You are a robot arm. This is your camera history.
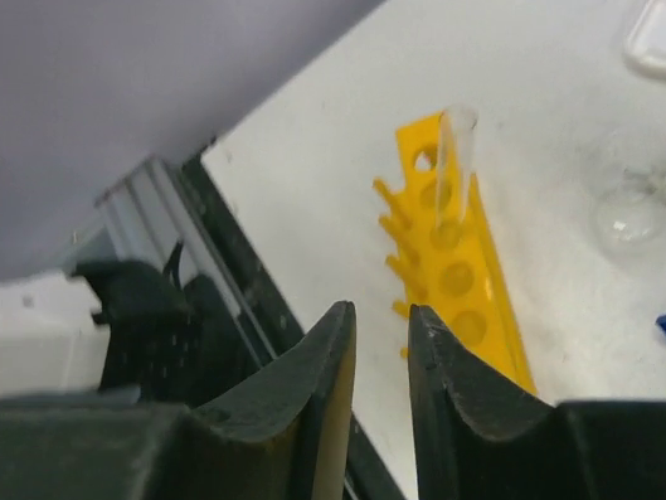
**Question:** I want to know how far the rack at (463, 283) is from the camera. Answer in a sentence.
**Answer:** The rack at (463, 283) appears at a camera distance of 326 millimetres.

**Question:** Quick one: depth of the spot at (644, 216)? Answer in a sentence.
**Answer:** From where the picture was taken, the spot at (644, 216) is about 377 millimetres away.

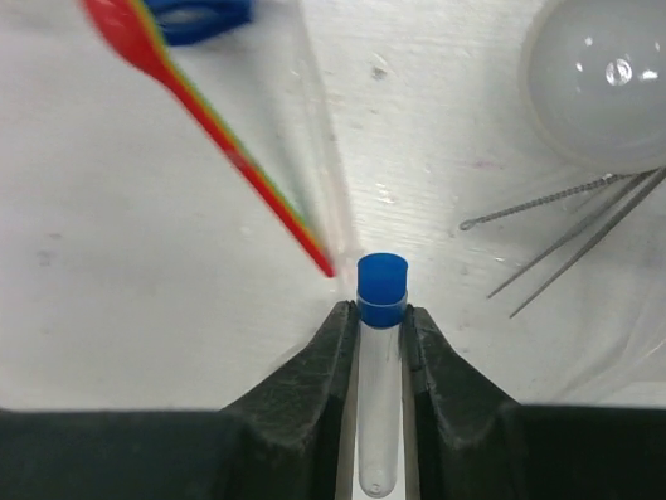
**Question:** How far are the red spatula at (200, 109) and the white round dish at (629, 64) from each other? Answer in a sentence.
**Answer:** distance from the red spatula at (200, 109) to the white round dish at (629, 64) is roughly 147 millimetres

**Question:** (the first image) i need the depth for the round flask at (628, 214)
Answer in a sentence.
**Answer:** From the look of it, the round flask at (628, 214) is 383 millimetres from the camera.

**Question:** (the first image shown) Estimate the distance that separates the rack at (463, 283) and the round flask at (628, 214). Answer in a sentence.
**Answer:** The distance from the rack at (463, 283) to the round flask at (628, 214) is 157 millimetres.

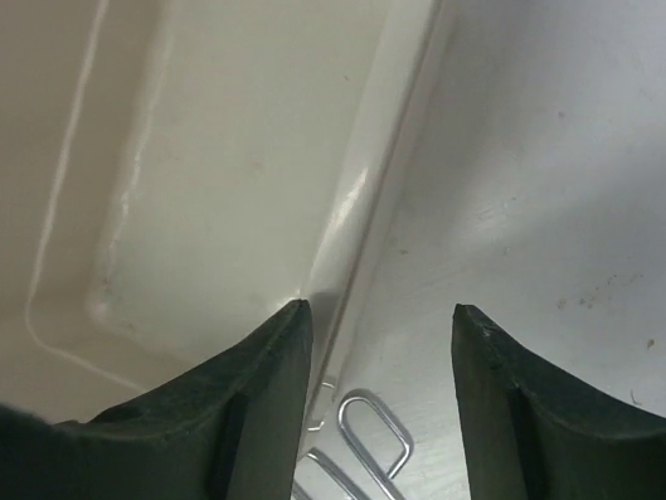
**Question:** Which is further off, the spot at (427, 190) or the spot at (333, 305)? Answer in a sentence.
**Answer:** Seen from the camera, of the spot at (427, 190) and the spot at (333, 305) the further one is the spot at (427, 190).

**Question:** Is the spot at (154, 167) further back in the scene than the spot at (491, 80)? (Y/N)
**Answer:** Y

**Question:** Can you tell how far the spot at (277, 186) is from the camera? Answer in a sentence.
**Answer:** From where the picture was taken, the spot at (277, 186) is about 315 millimetres away.

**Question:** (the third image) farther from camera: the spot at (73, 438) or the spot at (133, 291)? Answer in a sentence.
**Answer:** In terms of distance to the camera, between the spot at (73, 438) and the spot at (133, 291) the larger belongs to the spot at (133, 291).

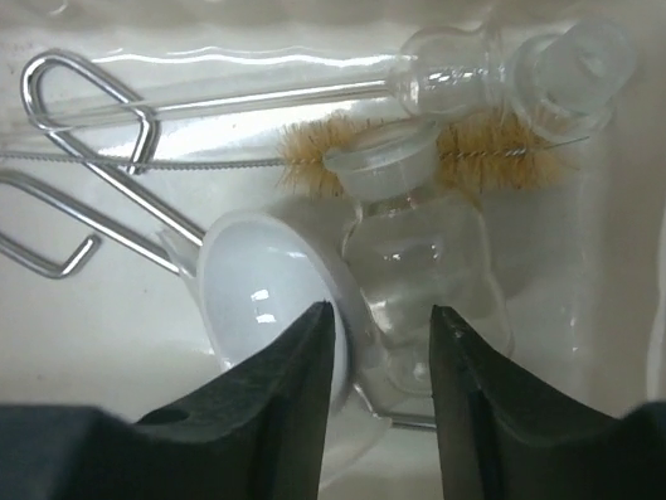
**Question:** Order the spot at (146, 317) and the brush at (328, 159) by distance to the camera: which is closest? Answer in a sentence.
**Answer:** Of the spot at (146, 317) and the brush at (328, 159), the lower depth value goes to the brush at (328, 159).

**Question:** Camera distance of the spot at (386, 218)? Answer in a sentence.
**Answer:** The spot at (386, 218) lies at roughly 158 millimetres from the camera.

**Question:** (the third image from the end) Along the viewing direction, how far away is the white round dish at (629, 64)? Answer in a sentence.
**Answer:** The distance from the camera to the white round dish at (629, 64) is 167 millimetres.

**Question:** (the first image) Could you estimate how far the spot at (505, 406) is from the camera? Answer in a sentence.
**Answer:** The camera is separated from the spot at (505, 406) by 76 millimetres.

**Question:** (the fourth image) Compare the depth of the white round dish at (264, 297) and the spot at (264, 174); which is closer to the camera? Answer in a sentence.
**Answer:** From the camera's viewpoint, the closer of the white round dish at (264, 297) and the spot at (264, 174) is the white round dish at (264, 297).

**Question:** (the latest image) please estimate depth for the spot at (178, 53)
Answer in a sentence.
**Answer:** From where the picture was taken, the spot at (178, 53) is about 190 millimetres away.

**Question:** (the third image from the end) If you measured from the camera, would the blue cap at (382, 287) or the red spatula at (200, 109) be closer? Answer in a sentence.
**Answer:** Weighing the blue cap at (382, 287) against the red spatula at (200, 109) for camera distance, the nearer is the blue cap.

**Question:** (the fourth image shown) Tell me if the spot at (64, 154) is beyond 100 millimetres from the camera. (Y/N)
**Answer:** Y

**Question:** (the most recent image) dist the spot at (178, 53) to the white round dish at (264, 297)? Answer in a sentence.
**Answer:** Taking depth into account, the spot at (178, 53) and the white round dish at (264, 297) are 91 millimetres apart.

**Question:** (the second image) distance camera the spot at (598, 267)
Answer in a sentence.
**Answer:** Seen from the camera, the spot at (598, 267) lies at a depth of 206 millimetres.

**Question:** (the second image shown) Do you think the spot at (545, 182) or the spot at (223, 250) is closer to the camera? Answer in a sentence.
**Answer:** Comparing how far the spot at (545, 182) and the spot at (223, 250) are from the camera, the nearer is the spot at (545, 182).

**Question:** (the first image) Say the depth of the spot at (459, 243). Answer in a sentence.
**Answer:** The distance from the camera to the spot at (459, 243) comes out to 340 millimetres.

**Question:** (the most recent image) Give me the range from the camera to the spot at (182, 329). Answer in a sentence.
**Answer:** In camera coordinates, the spot at (182, 329) has a depth of 217 millimetres.

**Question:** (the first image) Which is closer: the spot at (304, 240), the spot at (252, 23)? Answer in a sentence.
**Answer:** Of the spot at (304, 240) and the spot at (252, 23), the shallower in depth is the spot at (304, 240).

